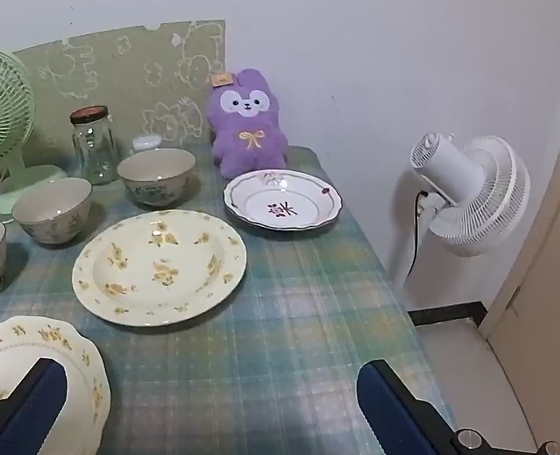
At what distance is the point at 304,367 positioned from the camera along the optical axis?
12.96 inches

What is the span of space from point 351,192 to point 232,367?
2.152 ft

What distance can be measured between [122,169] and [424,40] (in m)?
0.706

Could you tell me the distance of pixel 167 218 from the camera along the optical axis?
1.534 ft

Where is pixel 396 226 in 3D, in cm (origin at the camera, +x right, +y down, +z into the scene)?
(33.8, -0.7, 99.2)

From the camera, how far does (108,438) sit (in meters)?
0.241

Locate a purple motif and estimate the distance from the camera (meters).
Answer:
(283,201), 0.571 meters

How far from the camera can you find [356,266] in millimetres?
461

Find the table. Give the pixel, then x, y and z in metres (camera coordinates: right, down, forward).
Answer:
(271, 386), at (-0.004, 0.147, 0.309)

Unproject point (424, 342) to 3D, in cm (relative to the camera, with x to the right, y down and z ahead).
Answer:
(57.8, 42.2, 125.3)

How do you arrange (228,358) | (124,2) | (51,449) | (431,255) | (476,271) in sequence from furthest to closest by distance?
(476,271)
(431,255)
(124,2)
(228,358)
(51,449)

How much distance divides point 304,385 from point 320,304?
10.9 centimetres

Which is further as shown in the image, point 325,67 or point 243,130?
point 325,67

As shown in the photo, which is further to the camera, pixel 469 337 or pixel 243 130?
pixel 469 337

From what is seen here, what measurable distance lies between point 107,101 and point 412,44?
681 millimetres

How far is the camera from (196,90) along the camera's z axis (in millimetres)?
679

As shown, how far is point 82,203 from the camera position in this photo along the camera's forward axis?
1.386 feet

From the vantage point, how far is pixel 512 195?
601mm

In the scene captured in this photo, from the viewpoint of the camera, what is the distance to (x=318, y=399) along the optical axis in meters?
0.299
